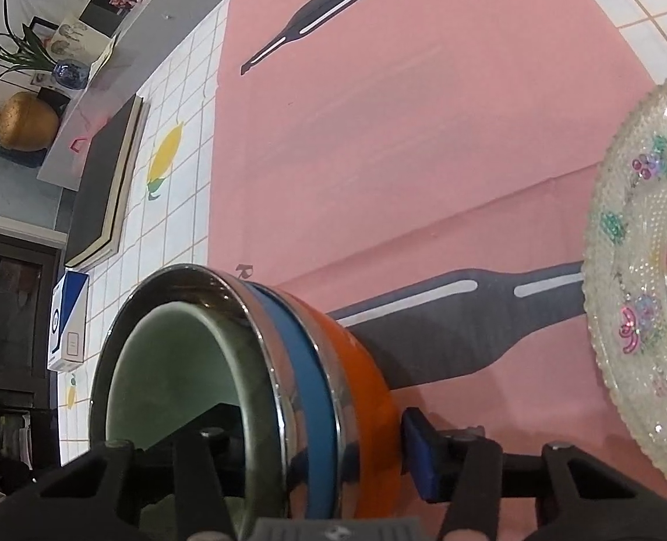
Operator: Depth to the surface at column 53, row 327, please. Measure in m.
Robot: ~0.475 m
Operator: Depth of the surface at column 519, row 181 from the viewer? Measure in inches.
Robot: ~6.5 in
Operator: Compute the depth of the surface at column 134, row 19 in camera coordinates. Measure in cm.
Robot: ~129.4 cm
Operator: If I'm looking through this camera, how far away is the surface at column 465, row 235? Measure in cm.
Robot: ~17.7 cm
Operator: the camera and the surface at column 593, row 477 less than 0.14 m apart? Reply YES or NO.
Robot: YES
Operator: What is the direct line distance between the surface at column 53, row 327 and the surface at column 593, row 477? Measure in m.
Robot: ~0.580 m
